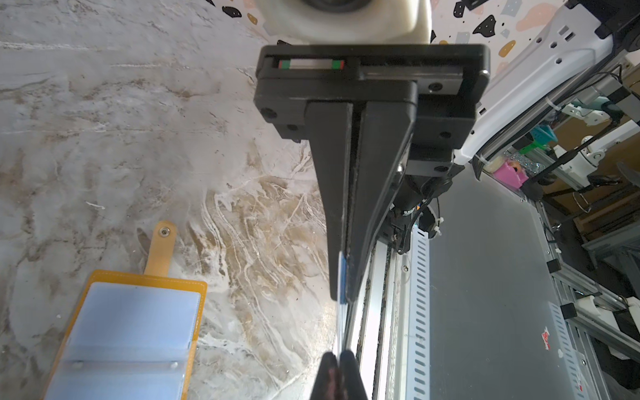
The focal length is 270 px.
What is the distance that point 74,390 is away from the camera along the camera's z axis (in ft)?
0.747

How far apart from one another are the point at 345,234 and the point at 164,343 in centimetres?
24.6

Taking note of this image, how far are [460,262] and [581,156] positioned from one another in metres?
0.946

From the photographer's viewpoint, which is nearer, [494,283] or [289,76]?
[289,76]

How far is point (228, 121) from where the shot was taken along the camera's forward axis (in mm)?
461

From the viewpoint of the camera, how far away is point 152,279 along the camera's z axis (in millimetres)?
295

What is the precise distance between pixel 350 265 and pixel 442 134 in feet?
0.264

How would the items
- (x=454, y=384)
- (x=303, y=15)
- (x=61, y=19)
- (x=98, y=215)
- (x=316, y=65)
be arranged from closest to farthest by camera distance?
(x=303, y=15) → (x=316, y=65) → (x=98, y=215) → (x=454, y=384) → (x=61, y=19)

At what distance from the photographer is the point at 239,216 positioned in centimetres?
37.9

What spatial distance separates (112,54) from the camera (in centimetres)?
43.8

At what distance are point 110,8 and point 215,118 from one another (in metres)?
0.248

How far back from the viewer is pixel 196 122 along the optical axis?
1.426ft

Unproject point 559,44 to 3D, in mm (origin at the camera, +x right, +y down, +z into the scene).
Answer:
(271, -163, 304)

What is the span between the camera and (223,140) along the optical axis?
43.7cm

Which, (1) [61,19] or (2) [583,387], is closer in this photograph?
(1) [61,19]

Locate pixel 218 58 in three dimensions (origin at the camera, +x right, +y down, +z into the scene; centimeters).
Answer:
(-18.6, -24.3, 53.6)

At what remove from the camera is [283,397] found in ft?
0.941
